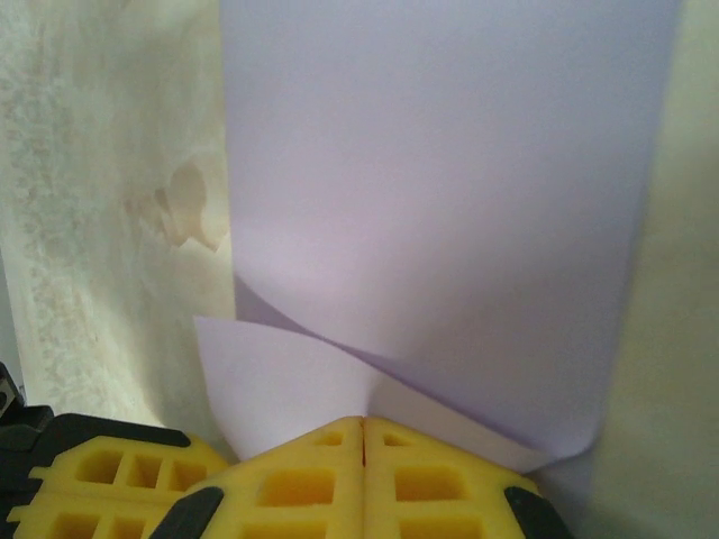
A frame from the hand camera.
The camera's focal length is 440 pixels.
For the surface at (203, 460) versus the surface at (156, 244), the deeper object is the surface at (156, 244).
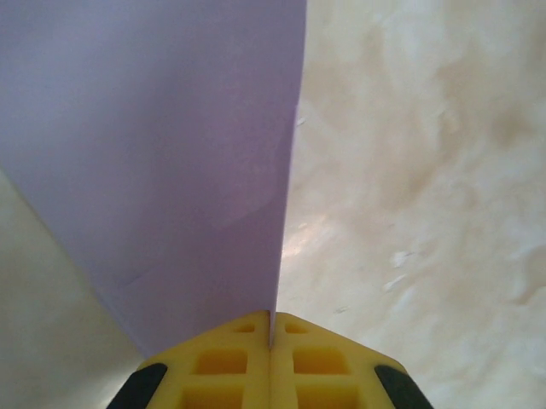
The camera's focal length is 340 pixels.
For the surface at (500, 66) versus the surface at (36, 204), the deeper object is the surface at (500, 66).
